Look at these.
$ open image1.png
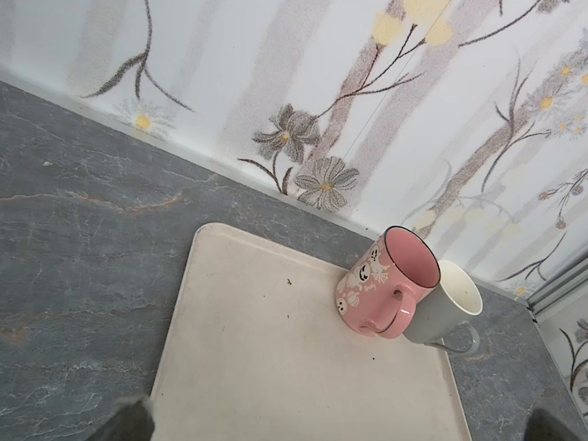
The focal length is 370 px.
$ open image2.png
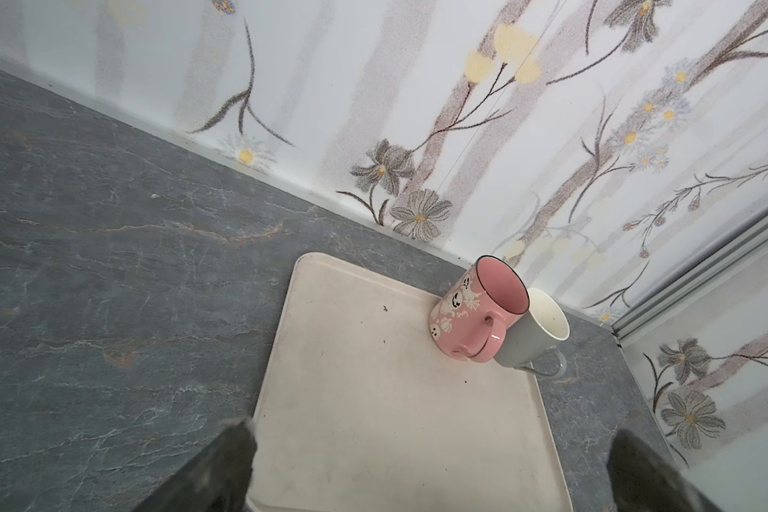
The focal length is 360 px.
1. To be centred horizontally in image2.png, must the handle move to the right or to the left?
Left.
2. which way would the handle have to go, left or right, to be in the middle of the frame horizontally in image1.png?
Left.
